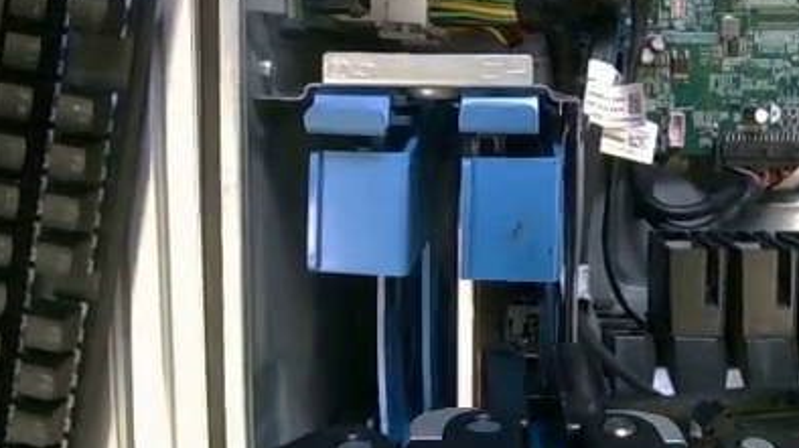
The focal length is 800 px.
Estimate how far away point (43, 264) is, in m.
0.31
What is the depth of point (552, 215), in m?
0.17
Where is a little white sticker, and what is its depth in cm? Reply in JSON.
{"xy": [629, 144], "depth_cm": 24.9}
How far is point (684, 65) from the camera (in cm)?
30.0
